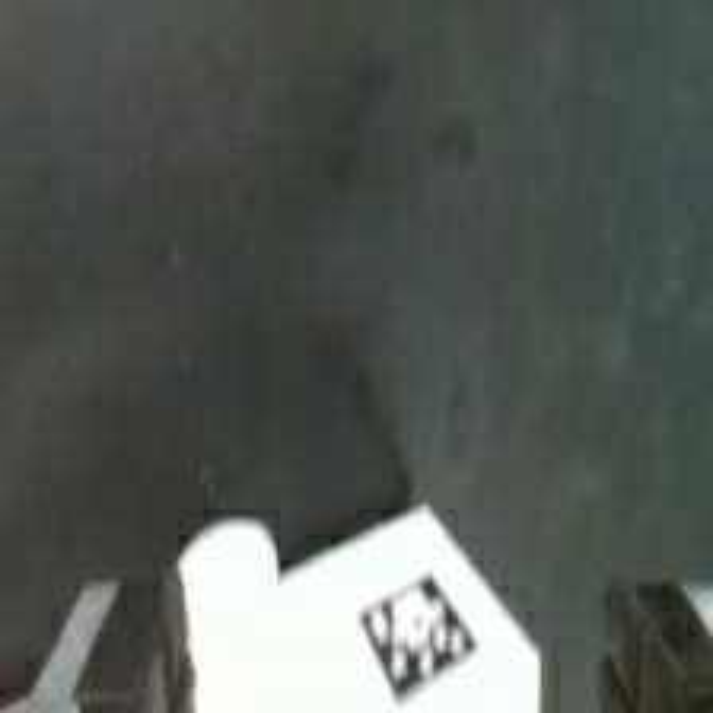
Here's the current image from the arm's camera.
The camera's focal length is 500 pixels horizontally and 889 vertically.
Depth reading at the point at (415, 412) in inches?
6
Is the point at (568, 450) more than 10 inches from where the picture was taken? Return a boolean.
false
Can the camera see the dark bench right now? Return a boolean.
true
